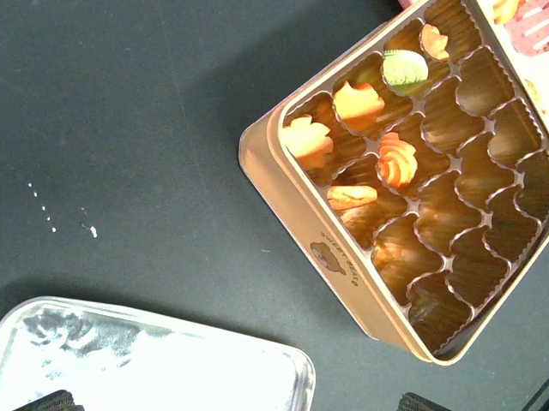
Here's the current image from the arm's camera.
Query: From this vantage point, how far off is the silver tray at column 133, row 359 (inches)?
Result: 8.1in.
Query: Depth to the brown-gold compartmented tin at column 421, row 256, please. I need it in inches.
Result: 9.0in.
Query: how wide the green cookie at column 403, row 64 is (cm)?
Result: 2.0cm.
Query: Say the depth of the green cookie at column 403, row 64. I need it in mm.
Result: 227mm.
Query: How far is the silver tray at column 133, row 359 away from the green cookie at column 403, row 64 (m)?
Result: 0.235m.
